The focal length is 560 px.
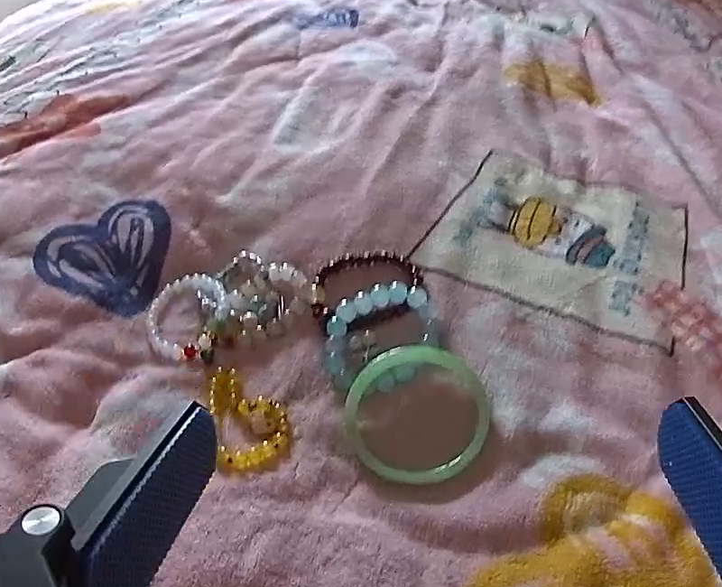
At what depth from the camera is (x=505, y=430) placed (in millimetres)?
274

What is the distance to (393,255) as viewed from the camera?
36.5 centimetres

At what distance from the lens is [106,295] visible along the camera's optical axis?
359 millimetres

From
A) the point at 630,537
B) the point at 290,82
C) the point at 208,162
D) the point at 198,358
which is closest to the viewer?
the point at 630,537

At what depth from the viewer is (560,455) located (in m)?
0.261

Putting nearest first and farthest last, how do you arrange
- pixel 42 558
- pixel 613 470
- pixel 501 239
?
pixel 42 558, pixel 613 470, pixel 501 239

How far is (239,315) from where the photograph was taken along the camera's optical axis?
1.145 ft

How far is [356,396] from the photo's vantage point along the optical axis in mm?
295

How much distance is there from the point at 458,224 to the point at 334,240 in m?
0.091

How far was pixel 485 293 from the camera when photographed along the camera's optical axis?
34.6cm

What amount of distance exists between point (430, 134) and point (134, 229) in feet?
0.908

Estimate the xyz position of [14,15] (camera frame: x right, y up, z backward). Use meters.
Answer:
(-0.784, 0.573, -0.929)

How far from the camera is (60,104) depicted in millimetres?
574

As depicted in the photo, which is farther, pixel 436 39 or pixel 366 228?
pixel 436 39

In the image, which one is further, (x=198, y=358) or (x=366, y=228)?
(x=366, y=228)

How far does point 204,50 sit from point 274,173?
0.362 meters

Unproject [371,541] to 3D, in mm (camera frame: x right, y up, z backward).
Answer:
(2, -115, -240)

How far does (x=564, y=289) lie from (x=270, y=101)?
376 mm

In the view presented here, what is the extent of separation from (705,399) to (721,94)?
20.22 inches

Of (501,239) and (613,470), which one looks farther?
(501,239)

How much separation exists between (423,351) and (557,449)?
91 mm

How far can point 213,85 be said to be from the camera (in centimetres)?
60.6

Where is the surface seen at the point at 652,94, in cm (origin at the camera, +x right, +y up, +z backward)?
(35.4, 24.1, -57.9)
